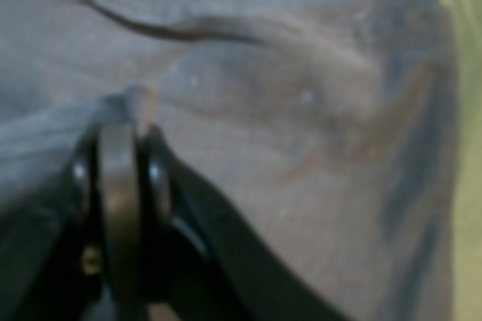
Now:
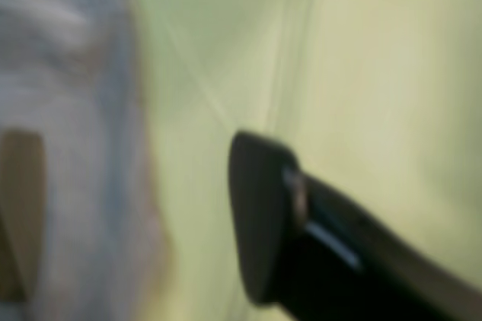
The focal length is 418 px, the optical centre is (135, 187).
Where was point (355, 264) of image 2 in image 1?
on the gripper
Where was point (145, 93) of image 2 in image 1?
[448, 190]
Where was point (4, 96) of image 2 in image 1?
[246, 160]
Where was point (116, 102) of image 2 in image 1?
[402, 196]
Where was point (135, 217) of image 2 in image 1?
out of view
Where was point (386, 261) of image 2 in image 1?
on the gripper
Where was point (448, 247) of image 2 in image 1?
out of view
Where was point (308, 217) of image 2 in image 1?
on the gripper
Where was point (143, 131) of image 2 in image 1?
[435, 246]
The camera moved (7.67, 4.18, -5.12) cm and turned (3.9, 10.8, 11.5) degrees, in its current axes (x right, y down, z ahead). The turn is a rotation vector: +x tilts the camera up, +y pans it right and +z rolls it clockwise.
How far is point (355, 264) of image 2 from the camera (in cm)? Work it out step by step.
Match in image 1: it moves with the camera, so can't triangulate
Depth ≈ 6.8 cm
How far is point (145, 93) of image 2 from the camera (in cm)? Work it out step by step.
Match in image 1: (448, 190)
Lens distortion: small
With the camera's turn undone = (448, 190) rotated by (-3.9, -10.8, -11.5) degrees = (337, 168)
Disparity in x = 337 − 145 = 192 px
Pixels from centre = 337 − 135 = 202 px
Depth = (focal length × move right − pixels from centre × move ahead) ÷ disparity = (418 × 7.67 − 202 × (-5.12)) ÷ 192 = (3206.06 − (-1034.24)) ÷ 192 = 4240.3 ÷ 192 = 22.1 cm
